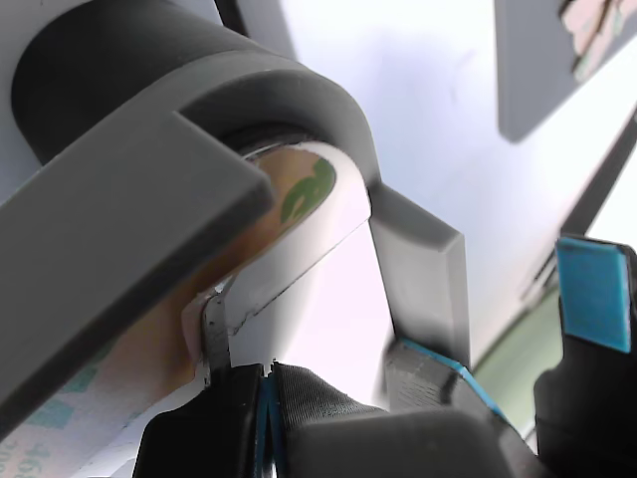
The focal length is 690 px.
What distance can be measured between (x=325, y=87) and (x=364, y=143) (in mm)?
18

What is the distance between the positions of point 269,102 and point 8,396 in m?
0.060

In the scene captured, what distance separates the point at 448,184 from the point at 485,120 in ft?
0.123

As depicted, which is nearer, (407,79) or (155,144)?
(155,144)

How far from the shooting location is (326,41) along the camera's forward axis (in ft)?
0.752

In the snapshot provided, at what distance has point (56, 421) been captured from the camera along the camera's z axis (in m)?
0.096

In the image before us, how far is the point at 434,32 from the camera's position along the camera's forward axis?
26.6cm

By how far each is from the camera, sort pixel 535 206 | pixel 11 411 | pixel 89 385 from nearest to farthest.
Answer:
pixel 11 411 < pixel 89 385 < pixel 535 206

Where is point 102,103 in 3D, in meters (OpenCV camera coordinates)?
(-0.037, -0.025, 0.105)

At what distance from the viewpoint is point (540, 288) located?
1.710 ft

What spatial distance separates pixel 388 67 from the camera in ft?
0.849

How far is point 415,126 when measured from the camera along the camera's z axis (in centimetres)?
29.2

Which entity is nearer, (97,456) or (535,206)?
(97,456)

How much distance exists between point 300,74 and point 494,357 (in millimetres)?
435

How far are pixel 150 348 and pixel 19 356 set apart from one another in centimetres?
3.2

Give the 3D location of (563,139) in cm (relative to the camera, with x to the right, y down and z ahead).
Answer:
(14.8, -7.3, 40.6)

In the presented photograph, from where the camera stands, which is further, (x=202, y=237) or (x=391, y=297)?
(x=391, y=297)

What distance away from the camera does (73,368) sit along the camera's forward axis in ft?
0.241

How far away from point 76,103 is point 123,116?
0.076 ft

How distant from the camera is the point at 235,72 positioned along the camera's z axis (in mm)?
99

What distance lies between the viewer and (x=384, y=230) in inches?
5.10

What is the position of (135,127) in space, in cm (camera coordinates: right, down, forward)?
(-2.7, -1.8, 9.1)

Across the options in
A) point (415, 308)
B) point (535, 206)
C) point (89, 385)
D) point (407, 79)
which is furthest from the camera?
point (535, 206)
